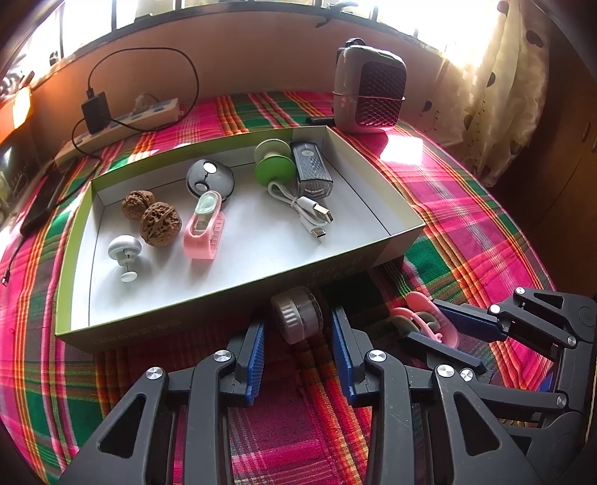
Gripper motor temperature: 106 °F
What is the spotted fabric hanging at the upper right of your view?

Curtain

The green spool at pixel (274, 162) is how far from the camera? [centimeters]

It's 16.9 centimetres away.

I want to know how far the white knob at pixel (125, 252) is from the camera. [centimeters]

11.9 centimetres.

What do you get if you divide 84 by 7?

It's 12.

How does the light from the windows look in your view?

It is very bright and washed out at the top of the picture.

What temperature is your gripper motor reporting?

My gripper motor is reporting 106 °F.

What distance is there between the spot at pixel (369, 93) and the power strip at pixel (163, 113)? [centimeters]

Somewhere around 30.4 centimetres.

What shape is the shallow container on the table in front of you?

It is rectangular.

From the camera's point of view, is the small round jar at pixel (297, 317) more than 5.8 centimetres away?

yep

